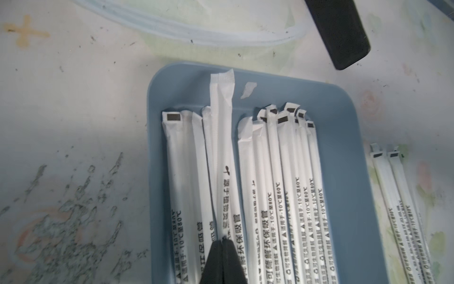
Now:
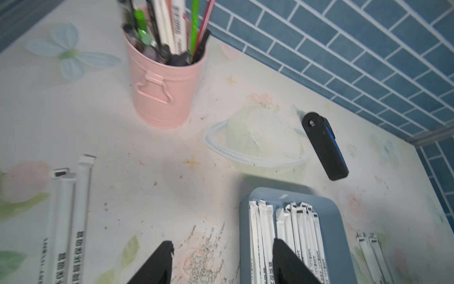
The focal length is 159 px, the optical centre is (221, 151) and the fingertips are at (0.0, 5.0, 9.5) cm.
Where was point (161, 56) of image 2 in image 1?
out of view
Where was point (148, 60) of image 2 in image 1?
out of view
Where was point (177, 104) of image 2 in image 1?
out of view
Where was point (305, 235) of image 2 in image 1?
[291, 158]
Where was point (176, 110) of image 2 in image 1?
out of view
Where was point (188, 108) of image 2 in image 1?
out of view
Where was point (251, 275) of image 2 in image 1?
[177, 235]
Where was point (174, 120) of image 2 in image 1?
out of view
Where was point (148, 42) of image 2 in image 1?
out of view
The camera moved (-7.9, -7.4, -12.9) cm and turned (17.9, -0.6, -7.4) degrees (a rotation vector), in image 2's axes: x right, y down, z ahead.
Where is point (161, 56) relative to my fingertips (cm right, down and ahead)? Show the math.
In image 1: out of view, so can't triangulate
Depth ≈ 15.7 cm
Right of the camera ≈ -5.9 cm
Down from the camera ≈ -8.8 cm
From the fingertips = (right, down, depth) - fingertips = (-5.9, -8.8, 15.7) - (0.0, 5.0, 9.5) = (-5.9, -13.8, 6.2) cm
Would closing now pinch that exact spot? no
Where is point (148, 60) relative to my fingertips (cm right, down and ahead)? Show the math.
In image 1: out of view, so can't triangulate
Depth ≈ 16.2 cm
Right of the camera ≈ -7.5 cm
Down from the camera ≈ -8.6 cm
From the fingertips = (right, down, depth) - fingertips = (-7.5, -8.6, 16.2) - (0.0, 5.0, 9.5) = (-7.5, -13.6, 6.7) cm
Would closing now pinch that exact spot? no
